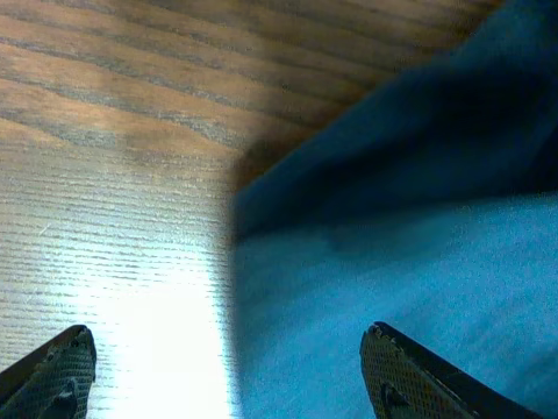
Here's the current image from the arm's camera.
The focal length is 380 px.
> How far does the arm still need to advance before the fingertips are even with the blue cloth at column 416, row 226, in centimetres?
9.7 cm ahead.
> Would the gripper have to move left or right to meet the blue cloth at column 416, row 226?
For the blue cloth at column 416, row 226, it's right.
